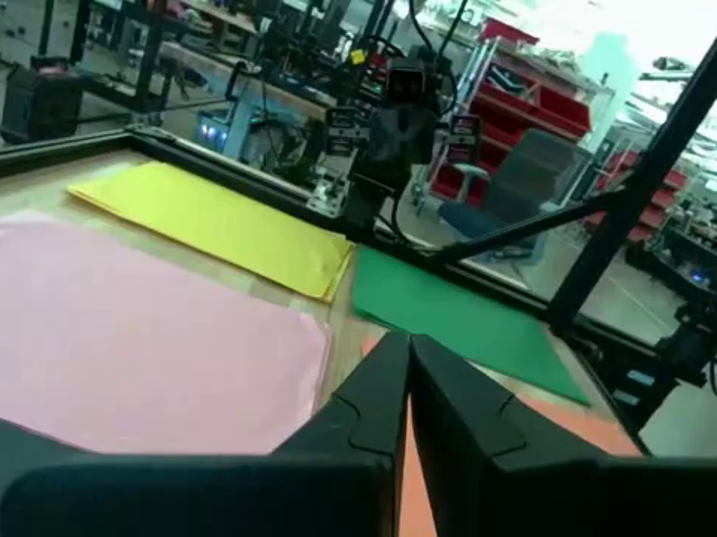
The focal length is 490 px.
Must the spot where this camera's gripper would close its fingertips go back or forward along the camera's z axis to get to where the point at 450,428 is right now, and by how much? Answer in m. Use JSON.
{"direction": "back", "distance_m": 0.037}

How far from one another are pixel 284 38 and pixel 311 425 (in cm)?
249.7

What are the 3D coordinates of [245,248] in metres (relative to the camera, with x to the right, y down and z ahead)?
(-0.130, -0.023, 0.559)

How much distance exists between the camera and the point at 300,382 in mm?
378

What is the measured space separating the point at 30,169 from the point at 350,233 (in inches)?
16.46

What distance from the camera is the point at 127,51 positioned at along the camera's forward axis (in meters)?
3.202

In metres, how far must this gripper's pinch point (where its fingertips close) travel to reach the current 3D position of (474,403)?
0.039

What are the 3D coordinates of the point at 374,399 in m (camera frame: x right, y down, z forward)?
(0.002, 0.019, 0.072)

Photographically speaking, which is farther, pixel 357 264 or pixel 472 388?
pixel 357 264

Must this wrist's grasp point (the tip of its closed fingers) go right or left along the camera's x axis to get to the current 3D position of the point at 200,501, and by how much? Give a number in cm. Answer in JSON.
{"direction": "left", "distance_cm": 2.2}

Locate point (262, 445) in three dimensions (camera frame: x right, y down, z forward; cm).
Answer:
(-6.1, 11.2, 30.6)

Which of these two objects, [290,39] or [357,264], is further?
[290,39]

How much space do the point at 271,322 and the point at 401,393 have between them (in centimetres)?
37.7

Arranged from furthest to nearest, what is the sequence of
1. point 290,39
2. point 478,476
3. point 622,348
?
point 290,39 → point 622,348 → point 478,476

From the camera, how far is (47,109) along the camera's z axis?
2606mm

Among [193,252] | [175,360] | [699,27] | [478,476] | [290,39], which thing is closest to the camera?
[478,476]

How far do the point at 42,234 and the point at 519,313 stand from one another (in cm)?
63.5

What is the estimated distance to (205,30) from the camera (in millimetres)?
3088

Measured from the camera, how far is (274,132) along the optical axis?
2.327 meters

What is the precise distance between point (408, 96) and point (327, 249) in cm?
22.4

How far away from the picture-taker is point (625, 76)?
3.655 m

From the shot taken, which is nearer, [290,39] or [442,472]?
[442,472]

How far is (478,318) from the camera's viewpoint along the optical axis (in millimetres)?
665

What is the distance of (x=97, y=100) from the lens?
3.166 metres

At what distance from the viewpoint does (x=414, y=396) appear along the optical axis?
9.1cm

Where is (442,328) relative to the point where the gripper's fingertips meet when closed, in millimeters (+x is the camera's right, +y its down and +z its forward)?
(91, 53, 474)

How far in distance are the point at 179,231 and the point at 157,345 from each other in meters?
0.202
